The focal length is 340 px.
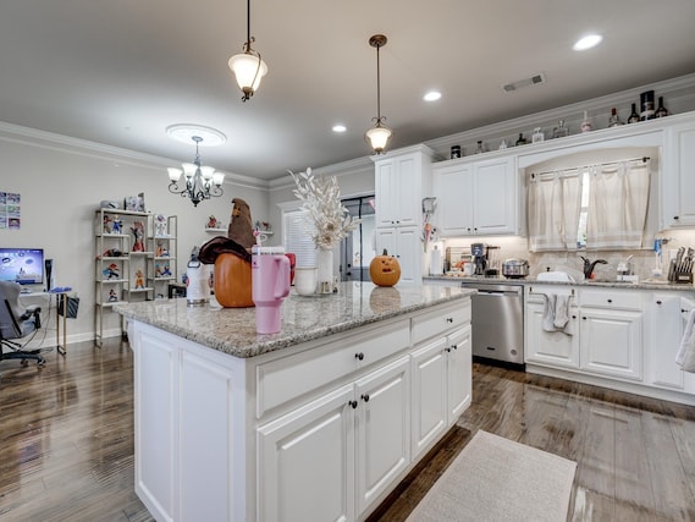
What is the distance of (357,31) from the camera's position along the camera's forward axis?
96.2 inches

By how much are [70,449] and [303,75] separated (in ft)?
10.7

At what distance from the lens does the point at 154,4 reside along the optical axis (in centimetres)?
214

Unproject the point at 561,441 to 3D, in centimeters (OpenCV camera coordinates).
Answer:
(138, 117, 221)

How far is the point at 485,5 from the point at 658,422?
10.4 ft

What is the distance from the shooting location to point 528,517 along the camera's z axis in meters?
1.56

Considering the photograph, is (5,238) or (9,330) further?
(5,238)

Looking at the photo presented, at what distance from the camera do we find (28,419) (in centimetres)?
243

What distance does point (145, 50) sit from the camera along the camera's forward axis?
2.61 meters

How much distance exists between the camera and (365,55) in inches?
108

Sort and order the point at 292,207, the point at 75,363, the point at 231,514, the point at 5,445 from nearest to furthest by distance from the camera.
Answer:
the point at 231,514
the point at 5,445
the point at 75,363
the point at 292,207

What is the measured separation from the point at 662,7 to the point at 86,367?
19.0 ft

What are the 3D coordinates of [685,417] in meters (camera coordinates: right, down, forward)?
(2.51, 1.16, 2.54)

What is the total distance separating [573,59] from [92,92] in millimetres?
4366

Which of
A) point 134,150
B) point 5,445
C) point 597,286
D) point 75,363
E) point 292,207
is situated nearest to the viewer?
point 5,445

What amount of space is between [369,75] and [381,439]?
9.53ft

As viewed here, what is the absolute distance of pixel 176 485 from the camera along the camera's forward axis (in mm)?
1270

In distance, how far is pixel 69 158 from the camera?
15.0ft

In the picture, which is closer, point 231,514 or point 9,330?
point 231,514

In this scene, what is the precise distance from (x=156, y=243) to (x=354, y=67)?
13.8ft

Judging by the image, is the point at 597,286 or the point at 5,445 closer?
the point at 5,445

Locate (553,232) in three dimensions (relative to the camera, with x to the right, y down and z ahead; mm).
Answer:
(2310, -315, 3812)

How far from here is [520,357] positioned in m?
3.54
